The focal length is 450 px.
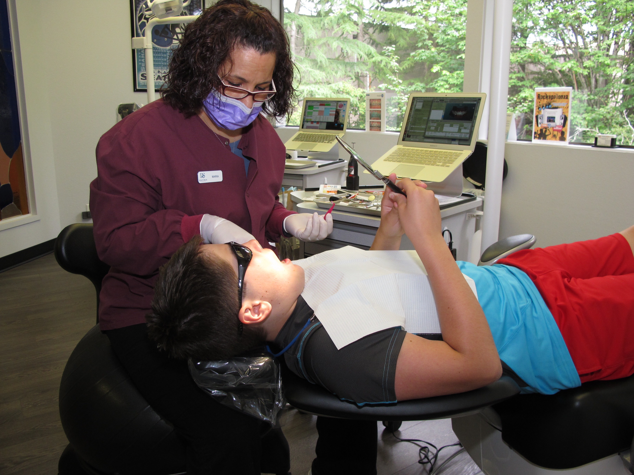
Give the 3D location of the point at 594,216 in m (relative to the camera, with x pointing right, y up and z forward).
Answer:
(1.56, 0.12, 2.55)

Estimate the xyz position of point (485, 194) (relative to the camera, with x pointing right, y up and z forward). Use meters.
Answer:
(0.78, 0.20, 2.10)

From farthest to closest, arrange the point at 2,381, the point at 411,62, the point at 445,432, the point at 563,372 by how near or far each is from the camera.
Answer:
the point at 411,62, the point at 2,381, the point at 445,432, the point at 563,372

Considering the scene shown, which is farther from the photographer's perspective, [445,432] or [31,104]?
[31,104]

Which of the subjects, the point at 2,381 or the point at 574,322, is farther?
the point at 2,381

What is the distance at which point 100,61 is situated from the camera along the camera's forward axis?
4.24 m

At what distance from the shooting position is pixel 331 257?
122 cm

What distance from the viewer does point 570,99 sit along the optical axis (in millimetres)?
2549

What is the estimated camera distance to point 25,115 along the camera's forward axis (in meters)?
3.73

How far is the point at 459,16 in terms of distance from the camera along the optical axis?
3934 millimetres

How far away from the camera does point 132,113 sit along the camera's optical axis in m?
1.21

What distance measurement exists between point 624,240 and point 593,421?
2.18ft

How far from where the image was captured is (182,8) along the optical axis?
2.38m

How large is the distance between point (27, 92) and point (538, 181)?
13.0 ft

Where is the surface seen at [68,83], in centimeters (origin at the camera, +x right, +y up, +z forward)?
(-224, 140, 410)

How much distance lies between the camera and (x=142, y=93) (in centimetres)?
449

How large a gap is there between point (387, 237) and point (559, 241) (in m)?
1.95

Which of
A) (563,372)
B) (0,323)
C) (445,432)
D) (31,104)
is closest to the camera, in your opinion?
(563,372)

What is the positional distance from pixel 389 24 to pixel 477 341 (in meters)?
4.64

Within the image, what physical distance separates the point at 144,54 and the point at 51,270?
2.13 meters

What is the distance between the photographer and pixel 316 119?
346 cm

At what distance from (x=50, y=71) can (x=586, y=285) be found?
14.6 ft

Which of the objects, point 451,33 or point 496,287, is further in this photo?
point 451,33
